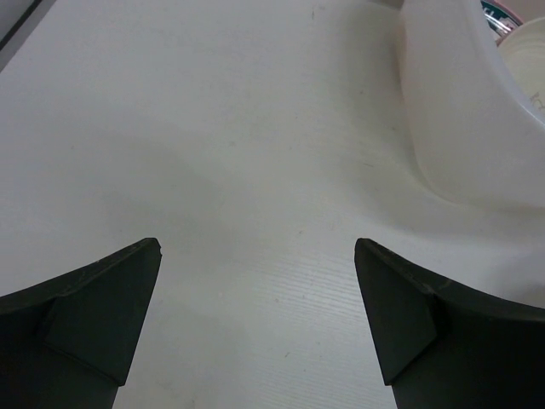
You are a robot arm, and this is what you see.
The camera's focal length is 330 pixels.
How much distance separates the camera from pixel (x=98, y=178) (meters)? Number only.
0.31

For this image, is pixel (x=77, y=146) less than 0.13 m away from the camera? Return a boolean.
False

how far behind pixel (x=157, y=308), depth-wise, is pixel (x=182, y=151) (meters)? Number only.
0.06

How far is pixel (x=414, y=227) from where the picture was taken (meters)? Number only.
0.35

distance camera pixel (x=331, y=172)
Measure in meters. Number only.
0.35

Distance of pixel (x=277, y=257) from the lens (meters)? Number only.
0.31

